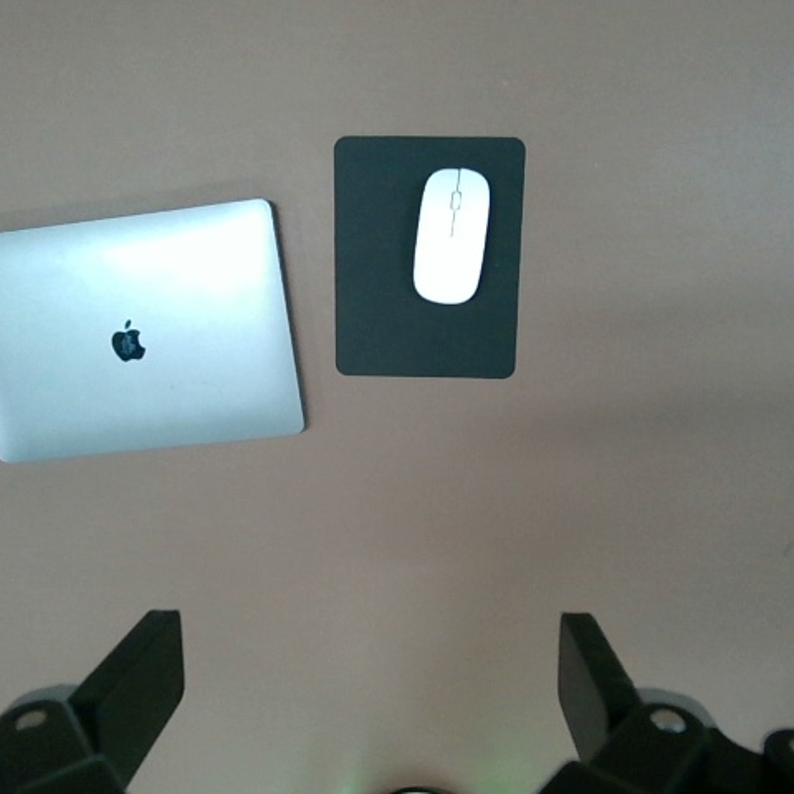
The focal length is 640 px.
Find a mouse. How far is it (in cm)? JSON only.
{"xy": [455, 205], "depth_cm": 54.0}
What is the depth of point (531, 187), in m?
0.555
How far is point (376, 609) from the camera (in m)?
0.648
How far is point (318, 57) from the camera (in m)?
0.538
